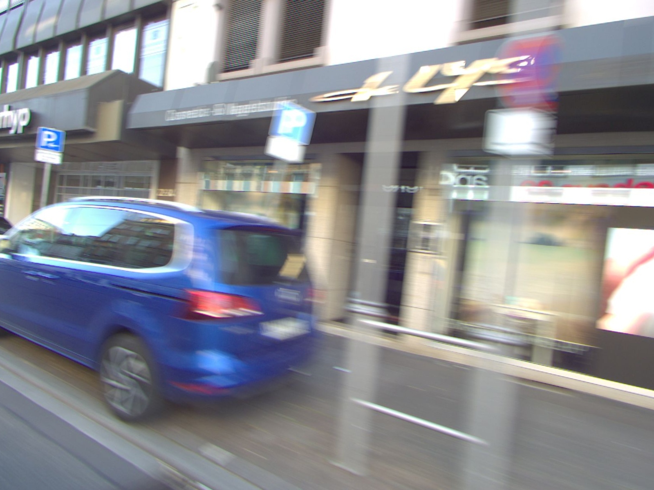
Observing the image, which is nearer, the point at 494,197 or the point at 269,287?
the point at 269,287

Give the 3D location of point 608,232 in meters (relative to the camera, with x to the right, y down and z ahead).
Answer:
(3.46, -0.14, 5.16)

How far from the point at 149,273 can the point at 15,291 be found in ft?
6.85

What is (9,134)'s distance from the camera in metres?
9.11

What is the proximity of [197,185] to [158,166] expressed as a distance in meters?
1.57

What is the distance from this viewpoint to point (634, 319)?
4958mm

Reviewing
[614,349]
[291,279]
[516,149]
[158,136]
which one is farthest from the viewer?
[158,136]

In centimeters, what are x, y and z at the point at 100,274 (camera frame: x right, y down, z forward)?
(-189, 24, 327)

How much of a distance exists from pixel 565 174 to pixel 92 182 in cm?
1365

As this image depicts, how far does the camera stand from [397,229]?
24.8 feet

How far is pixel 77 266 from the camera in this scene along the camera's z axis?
3.45 metres

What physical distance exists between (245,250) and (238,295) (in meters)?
0.39

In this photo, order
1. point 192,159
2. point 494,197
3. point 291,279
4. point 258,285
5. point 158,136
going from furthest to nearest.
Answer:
point 192,159
point 158,136
point 494,197
point 291,279
point 258,285

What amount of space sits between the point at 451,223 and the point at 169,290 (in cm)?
477

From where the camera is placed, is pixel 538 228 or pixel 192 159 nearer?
pixel 538 228

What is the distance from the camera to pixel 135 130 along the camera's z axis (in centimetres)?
756

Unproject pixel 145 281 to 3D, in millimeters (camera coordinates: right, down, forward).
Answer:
(-1403, 275, 3033)

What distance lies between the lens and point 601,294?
518cm

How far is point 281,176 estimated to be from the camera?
27.0ft

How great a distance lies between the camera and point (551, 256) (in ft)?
17.4

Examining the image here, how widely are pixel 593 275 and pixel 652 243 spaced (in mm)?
826

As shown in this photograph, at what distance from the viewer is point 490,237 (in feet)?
20.5

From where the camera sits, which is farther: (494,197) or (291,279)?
(494,197)
